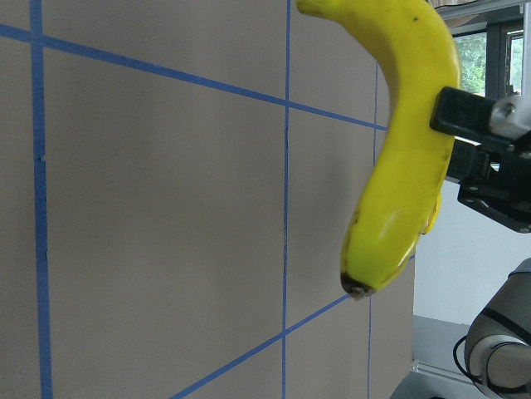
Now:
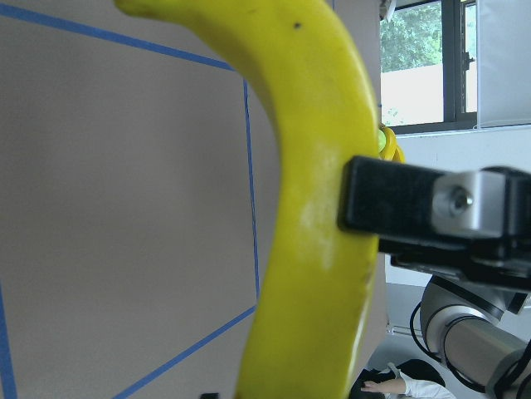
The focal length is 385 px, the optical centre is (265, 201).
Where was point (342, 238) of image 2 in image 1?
moved
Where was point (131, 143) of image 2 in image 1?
[176, 170]
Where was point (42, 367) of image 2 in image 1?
[78, 381]
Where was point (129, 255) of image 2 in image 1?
[165, 277]
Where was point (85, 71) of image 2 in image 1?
[141, 102]
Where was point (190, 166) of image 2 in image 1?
[229, 193]
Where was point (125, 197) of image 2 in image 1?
[167, 221]
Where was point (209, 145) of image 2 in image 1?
[248, 173]
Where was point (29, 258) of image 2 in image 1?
[76, 276]
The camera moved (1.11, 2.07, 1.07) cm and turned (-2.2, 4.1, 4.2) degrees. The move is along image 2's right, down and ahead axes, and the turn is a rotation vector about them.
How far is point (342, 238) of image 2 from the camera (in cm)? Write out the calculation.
Match in image 1: it moved, so can't triangulate
Depth by eye ≈ 11.4 cm
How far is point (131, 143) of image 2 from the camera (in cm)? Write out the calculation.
Match in image 1: (176, 170)
Lens distortion: small
Corrected for the turn = (176, 170) rotated by (2.2, -4.1, -4.2) degrees = (143, 162)
Shift in y = 162 − 143 = 19 px
Pixels from centre = 162 − 201 = -39 px
Depth = (focal length × move down − pixels from centre × move ahead) / shift = (385 × 2.07 − (-39) × 1.07) / 19 = (796.95 − (-41.73)) / 19 = 838.68 / 19 = 44.1 cm
